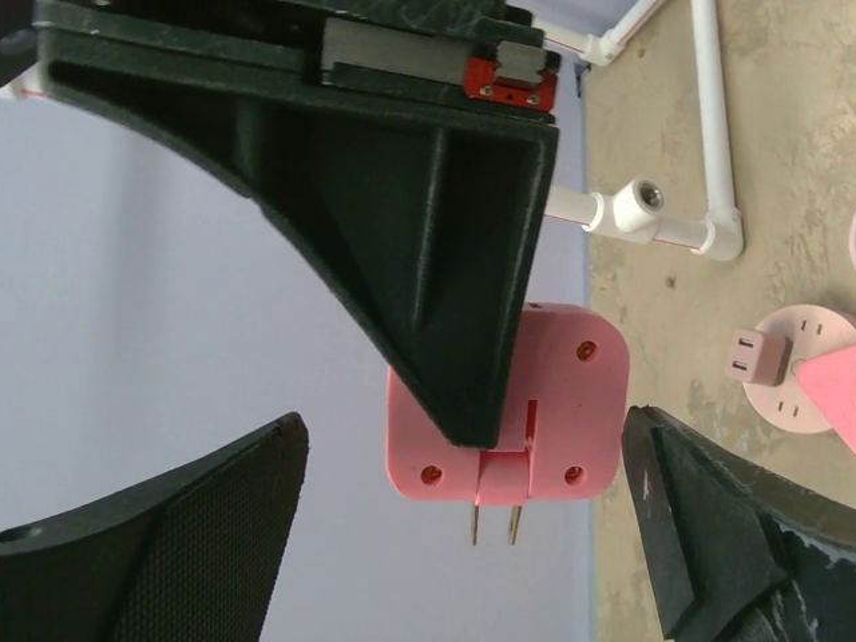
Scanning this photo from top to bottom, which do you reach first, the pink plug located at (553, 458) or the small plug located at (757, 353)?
the small plug

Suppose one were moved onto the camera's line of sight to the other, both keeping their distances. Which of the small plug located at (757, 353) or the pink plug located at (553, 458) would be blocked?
the small plug

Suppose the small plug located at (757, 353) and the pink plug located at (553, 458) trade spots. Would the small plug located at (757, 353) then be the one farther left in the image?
yes

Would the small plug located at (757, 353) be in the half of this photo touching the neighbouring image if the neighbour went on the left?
no

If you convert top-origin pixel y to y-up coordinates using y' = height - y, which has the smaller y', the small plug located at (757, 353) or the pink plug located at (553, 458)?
the pink plug

